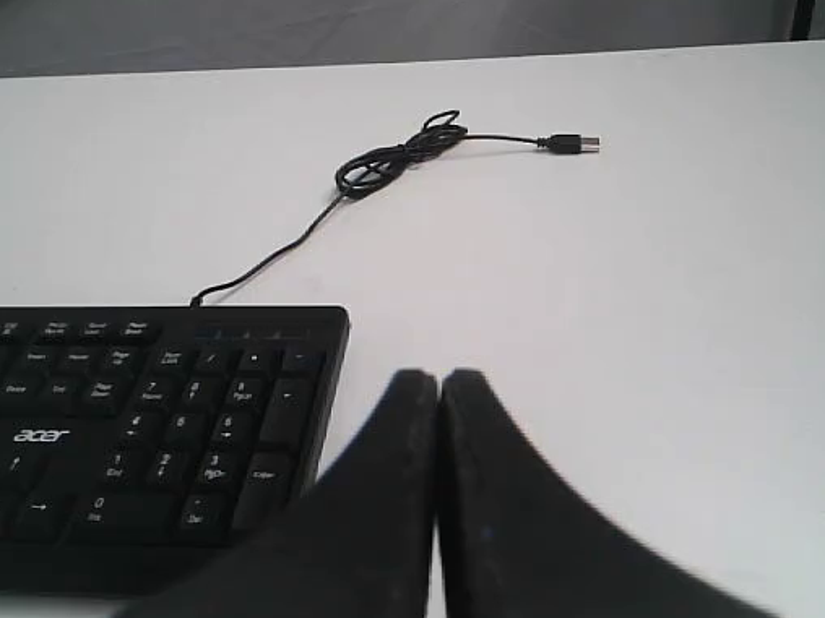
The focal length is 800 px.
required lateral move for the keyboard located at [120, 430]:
left
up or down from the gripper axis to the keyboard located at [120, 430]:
down
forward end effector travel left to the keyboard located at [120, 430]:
7 in
